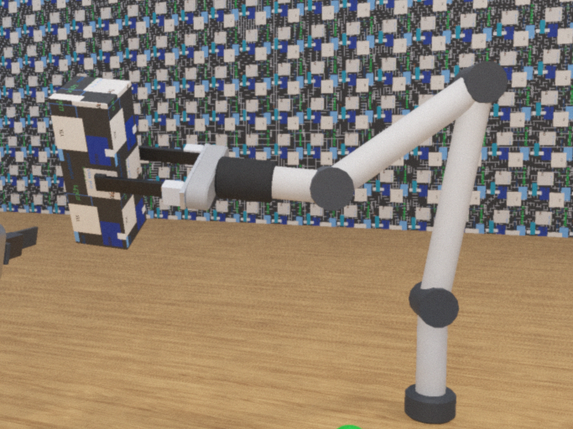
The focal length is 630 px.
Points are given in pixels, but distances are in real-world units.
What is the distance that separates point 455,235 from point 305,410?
0.323 meters

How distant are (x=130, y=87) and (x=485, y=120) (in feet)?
1.500

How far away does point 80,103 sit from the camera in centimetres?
72.8

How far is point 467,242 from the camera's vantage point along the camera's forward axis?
2510 millimetres

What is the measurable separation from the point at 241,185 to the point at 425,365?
352 mm

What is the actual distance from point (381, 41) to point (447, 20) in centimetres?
29.7

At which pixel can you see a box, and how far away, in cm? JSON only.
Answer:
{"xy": [98, 148], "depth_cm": 75.9}

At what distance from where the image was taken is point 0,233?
56.8 cm

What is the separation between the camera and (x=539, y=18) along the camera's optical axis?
103.24 inches

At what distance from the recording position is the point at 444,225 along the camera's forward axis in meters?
0.834

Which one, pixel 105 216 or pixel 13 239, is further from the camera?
pixel 105 216

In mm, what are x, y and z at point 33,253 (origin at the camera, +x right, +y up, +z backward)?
(-900, -139, -2213)

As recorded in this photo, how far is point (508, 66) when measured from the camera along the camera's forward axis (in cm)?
268.0

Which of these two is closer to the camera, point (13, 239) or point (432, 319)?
point (13, 239)

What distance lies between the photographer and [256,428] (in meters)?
0.829

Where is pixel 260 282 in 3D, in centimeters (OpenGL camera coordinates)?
(-7.2, -19.0, -174.0)

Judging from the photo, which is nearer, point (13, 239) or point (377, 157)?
point (13, 239)

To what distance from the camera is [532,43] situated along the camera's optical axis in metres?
2.641
